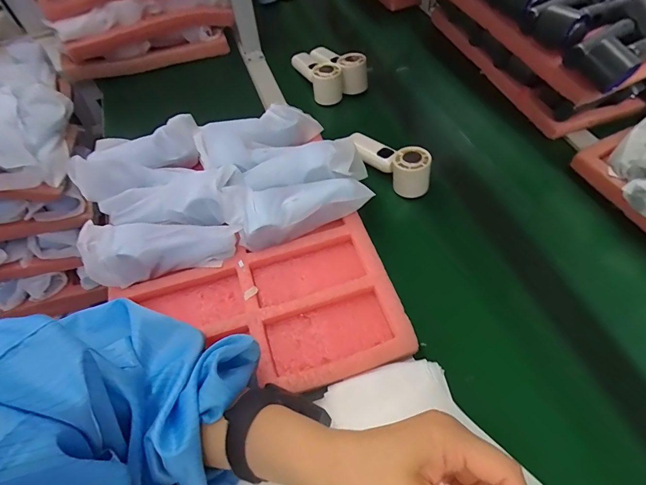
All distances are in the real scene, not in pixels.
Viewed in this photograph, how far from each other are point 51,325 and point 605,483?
1.958 feet

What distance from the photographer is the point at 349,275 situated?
0.45 meters

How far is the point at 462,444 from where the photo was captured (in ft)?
0.71

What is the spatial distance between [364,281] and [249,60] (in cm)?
62.8

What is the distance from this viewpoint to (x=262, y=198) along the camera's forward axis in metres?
0.48

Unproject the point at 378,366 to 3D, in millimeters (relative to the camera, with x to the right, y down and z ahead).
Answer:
(60, 134, 396)

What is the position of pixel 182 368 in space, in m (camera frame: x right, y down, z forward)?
(-0.116, 0.104, 0.302)

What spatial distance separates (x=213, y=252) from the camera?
46.0cm

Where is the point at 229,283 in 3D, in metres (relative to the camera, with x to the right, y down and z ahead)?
(-0.119, 0.052, 0.465)

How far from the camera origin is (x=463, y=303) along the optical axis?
0.50 meters

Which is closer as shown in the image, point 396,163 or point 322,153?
point 322,153

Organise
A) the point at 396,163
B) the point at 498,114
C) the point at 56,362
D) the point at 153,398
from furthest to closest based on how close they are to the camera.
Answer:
the point at 498,114
the point at 396,163
the point at 153,398
the point at 56,362

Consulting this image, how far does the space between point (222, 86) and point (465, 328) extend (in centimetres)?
77.4

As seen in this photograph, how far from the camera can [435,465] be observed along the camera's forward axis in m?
0.22

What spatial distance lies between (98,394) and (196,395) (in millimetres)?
66

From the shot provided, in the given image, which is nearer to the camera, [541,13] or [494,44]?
[541,13]

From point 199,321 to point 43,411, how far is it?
237 mm

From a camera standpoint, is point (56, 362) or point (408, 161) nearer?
point (56, 362)

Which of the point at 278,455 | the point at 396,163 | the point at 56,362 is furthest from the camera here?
the point at 396,163

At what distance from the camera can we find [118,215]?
18.84 inches

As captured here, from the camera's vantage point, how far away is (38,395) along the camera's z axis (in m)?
0.20

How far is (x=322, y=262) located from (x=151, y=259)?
0.694 feet

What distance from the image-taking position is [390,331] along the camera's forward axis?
0.42 metres
